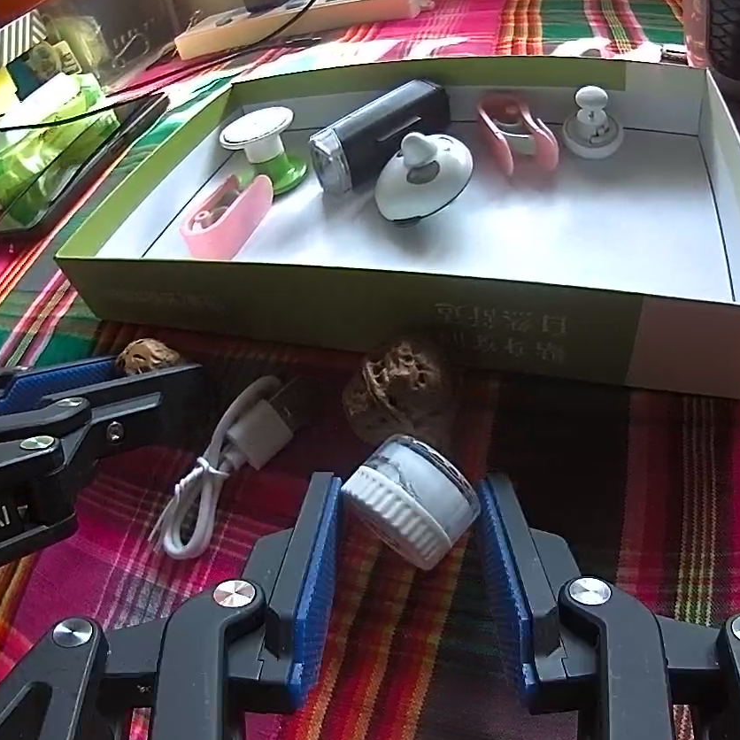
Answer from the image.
If the photo were read like a map with north at the top, which of the small white ribbed cap seen at (413,512) or the pink clip seen at (227,215) would be further south? Answer: the small white ribbed cap
Hit the pink clip seen at (227,215) sideways toward the farthest side edge of the frame. Which way is that, right or left? Answer: right
Suppose a depth sensor's output is colored so far things are bright and near things are dark. Which of the small white ribbed cap seen at (413,512) or the pink clip seen at (227,215) shows up darker? Answer: the small white ribbed cap
If depth keying removed only the more distant of the small white ribbed cap seen at (413,512) and the pink clip seen at (227,215), would the pink clip seen at (227,215) disappear from the picture? Answer: yes
To set a block down between the white knob seen at (422,180) and the pink clip seen at (227,215) in the image, which side of the pink clip seen at (227,215) should it go on, left or right? Answer: right
